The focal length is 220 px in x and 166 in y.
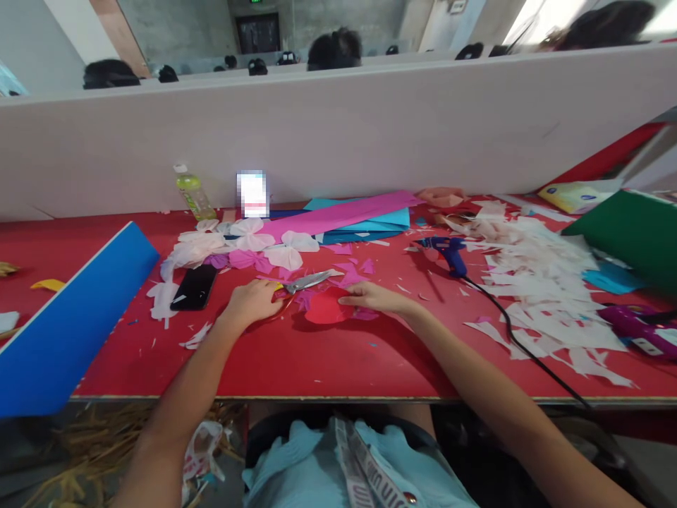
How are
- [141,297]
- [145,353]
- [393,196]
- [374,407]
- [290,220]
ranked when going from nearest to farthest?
[145,353] → [141,297] → [374,407] → [290,220] → [393,196]

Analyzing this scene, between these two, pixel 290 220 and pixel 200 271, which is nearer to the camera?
pixel 200 271

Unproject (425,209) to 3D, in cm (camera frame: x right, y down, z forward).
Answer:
(24.4, -17.5, 74.7)

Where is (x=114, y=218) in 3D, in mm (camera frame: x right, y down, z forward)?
(-778, -169, 611)

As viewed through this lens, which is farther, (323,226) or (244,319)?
(323,226)

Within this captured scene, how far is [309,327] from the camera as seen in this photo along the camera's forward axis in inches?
15.37

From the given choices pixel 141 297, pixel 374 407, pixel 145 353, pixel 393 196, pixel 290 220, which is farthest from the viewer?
pixel 393 196

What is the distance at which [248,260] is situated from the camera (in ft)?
1.624

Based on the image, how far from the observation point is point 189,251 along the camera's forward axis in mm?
441

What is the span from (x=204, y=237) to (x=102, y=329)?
1.092 feet

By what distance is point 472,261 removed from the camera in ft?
1.933

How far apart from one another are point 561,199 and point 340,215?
2.073 ft

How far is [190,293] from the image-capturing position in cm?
40.7

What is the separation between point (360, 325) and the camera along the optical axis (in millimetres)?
414

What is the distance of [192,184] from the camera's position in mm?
507

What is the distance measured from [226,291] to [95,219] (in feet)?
2.243

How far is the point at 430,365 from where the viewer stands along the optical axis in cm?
37.6

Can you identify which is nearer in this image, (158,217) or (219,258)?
(219,258)

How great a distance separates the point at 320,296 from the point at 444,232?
17.45 inches

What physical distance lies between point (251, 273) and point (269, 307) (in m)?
0.151

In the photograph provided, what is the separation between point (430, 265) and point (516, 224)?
24.9cm

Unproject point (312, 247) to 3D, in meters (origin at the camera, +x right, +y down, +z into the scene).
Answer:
(-0.067, -0.021, 0.553)

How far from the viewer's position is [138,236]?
1.272 feet
